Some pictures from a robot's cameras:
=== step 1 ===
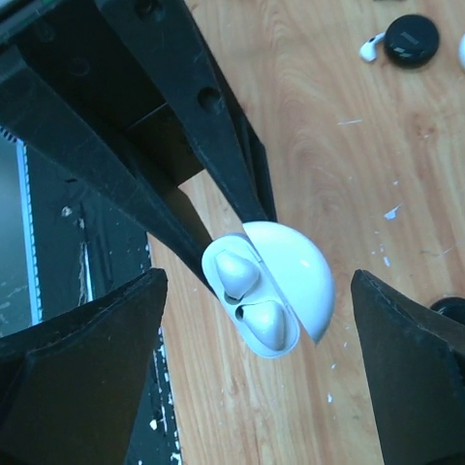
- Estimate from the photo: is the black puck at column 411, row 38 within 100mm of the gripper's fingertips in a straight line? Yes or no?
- No.
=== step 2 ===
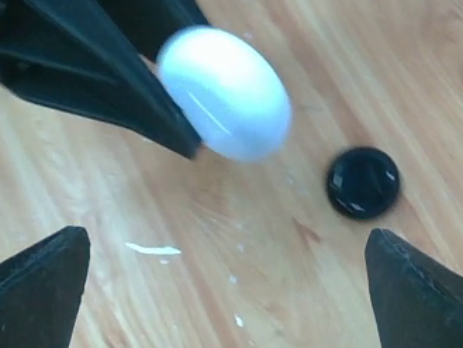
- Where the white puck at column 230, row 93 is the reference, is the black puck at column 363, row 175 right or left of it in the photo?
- Right.
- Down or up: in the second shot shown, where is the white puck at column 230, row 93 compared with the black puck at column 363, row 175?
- Up.
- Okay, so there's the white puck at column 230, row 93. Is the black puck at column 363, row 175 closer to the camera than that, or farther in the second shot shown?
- Farther.
